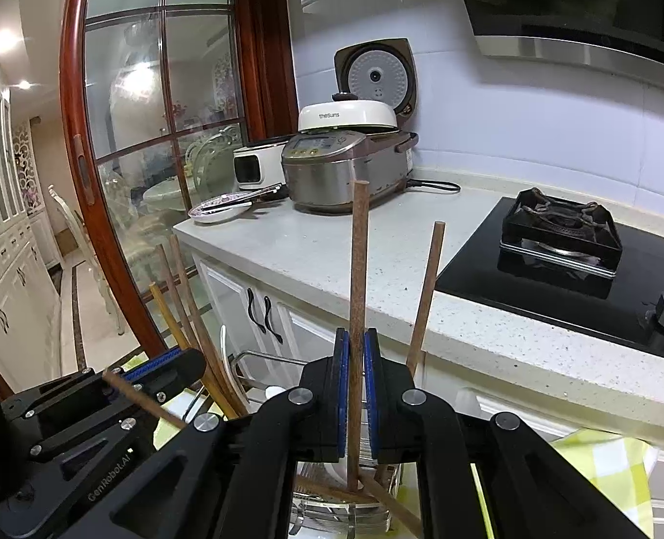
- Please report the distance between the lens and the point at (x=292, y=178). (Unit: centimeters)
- ~67.3 centimetres
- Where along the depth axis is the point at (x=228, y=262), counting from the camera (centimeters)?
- ~61.0 centimetres
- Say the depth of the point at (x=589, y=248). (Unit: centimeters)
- ~32.4 centimetres
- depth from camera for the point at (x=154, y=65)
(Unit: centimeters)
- ~70.1 centimetres
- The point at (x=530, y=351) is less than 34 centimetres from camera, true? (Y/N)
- Y
